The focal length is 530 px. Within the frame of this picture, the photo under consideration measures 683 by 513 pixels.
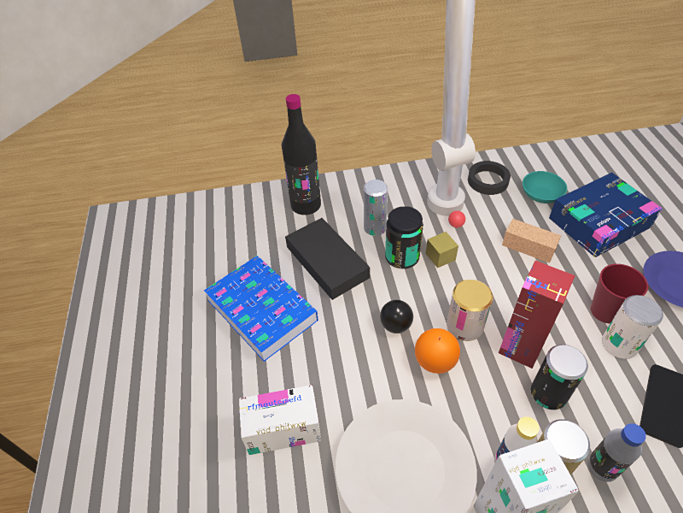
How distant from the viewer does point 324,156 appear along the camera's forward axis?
8.595ft

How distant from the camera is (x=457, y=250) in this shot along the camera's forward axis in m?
1.16

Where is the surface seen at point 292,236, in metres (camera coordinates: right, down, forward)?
(-0.111, -0.045, 1.199)

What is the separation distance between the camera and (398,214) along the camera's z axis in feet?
3.63

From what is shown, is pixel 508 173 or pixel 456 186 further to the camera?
pixel 508 173

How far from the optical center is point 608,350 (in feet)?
3.33

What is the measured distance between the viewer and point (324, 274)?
3.686 feet

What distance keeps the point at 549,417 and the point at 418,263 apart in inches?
16.18

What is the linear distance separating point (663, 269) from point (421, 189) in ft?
1.85

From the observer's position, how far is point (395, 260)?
3.781 ft

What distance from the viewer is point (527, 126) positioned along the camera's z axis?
2.71 metres

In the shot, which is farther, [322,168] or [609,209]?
[322,168]

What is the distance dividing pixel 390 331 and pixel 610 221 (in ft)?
1.81

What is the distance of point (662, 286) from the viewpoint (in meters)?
1.11

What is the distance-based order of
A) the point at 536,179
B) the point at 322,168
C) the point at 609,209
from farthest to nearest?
the point at 322,168
the point at 536,179
the point at 609,209

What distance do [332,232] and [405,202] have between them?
8.83 inches

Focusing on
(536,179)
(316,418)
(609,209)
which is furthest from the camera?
(536,179)

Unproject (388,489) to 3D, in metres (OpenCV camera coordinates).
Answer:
(0.076, 0.381, 0.871)

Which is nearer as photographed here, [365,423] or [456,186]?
[365,423]

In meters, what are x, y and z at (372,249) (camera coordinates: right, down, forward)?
(0.071, -0.017, 1.216)

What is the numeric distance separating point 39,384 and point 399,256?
145.7 centimetres

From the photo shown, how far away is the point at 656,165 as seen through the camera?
1.36 metres

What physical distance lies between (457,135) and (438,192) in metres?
0.17
